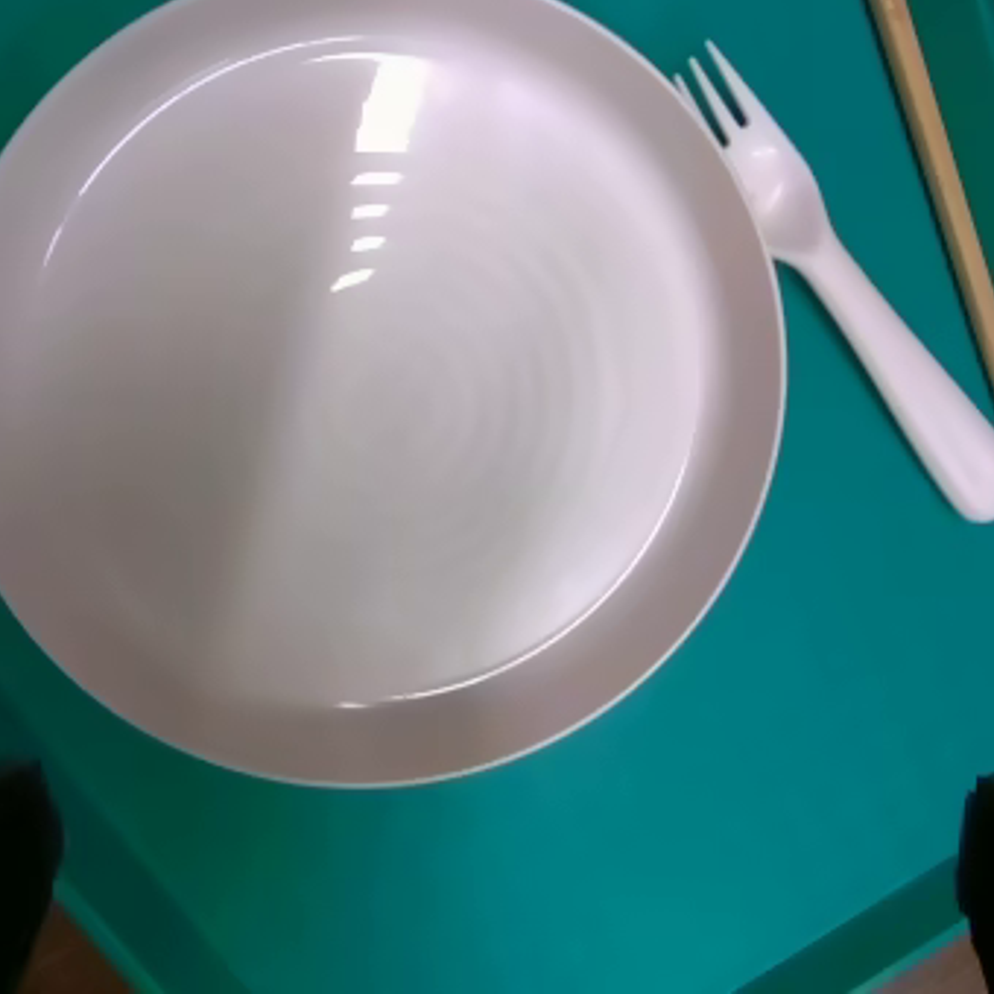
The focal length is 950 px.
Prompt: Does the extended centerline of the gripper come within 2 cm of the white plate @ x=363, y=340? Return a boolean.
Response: False

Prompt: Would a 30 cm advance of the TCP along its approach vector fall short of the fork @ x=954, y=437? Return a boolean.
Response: False

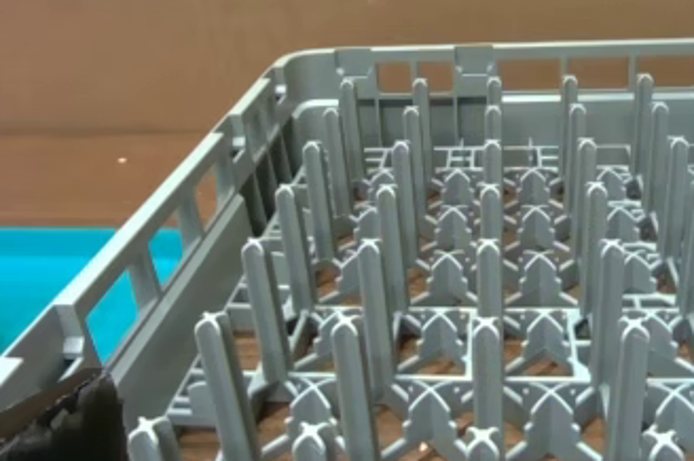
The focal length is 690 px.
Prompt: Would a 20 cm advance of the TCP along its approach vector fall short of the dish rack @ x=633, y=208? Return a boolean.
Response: True

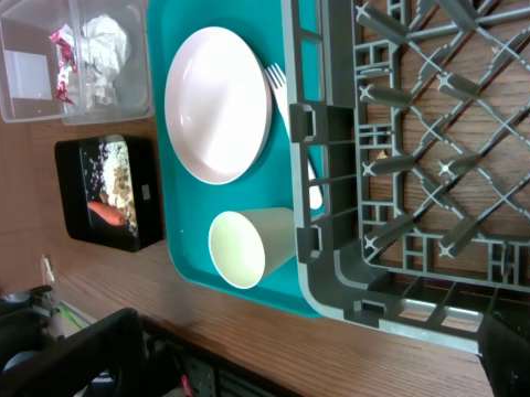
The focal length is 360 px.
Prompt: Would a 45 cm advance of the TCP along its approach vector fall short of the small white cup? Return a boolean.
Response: False

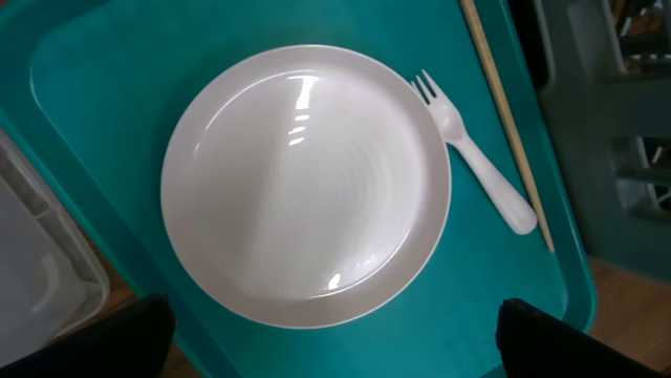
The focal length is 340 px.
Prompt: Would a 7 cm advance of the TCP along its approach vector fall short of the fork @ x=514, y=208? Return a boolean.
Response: True

